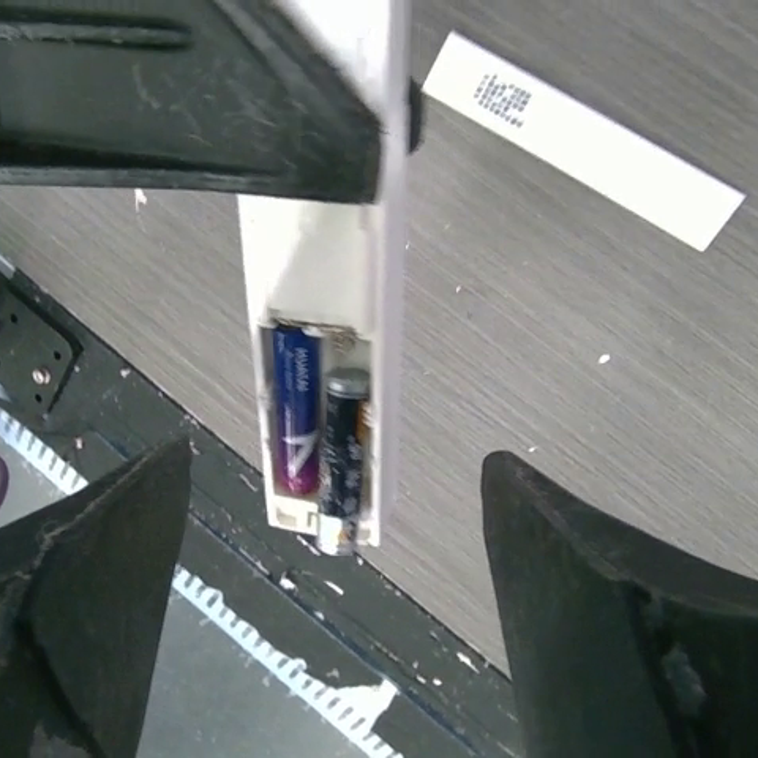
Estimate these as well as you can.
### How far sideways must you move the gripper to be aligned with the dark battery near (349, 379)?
0.4 cm right.

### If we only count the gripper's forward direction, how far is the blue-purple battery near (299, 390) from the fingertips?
Something like 1.0 cm.

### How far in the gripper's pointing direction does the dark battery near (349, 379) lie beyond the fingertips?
About 0.9 cm.

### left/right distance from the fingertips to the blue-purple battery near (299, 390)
Probably 0.7 cm left.

